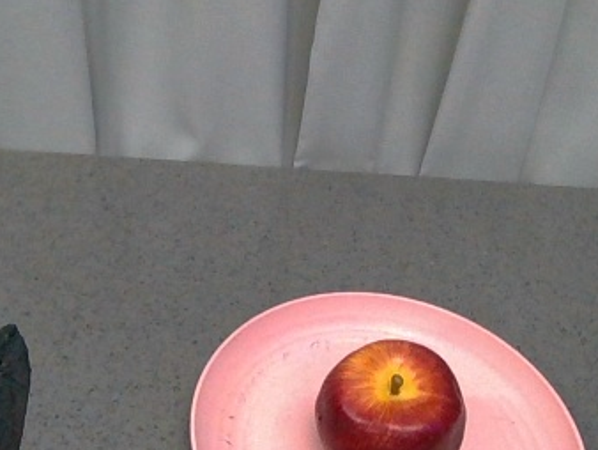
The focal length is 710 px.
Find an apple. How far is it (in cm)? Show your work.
Position in the image: (390, 413)
Edges: (326, 449), (457, 383)
Size in pixels = sqrt((457 - 326)**2 + (449 - 383)**2) = 147 px
True size ~ 7.8 cm
Distance = focal length * true size / size in pixels = 710 * 7.8 / 147 = 37.7 cm
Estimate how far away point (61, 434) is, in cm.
42.5
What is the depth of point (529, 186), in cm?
71.3
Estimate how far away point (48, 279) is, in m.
0.550
